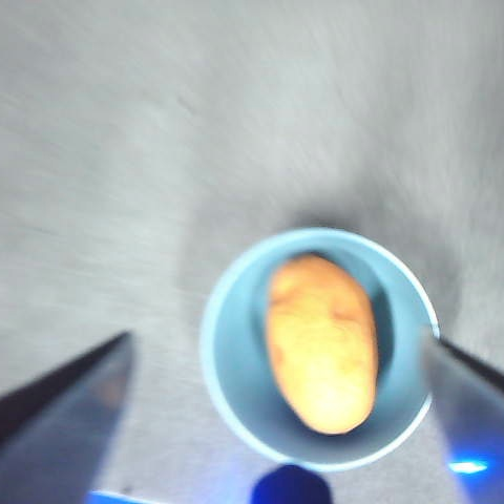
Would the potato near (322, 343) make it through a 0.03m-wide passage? no
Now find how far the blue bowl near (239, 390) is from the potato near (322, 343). ~0.058m
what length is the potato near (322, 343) About 0.091m, I think.
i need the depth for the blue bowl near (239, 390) The depth is 0.260m.
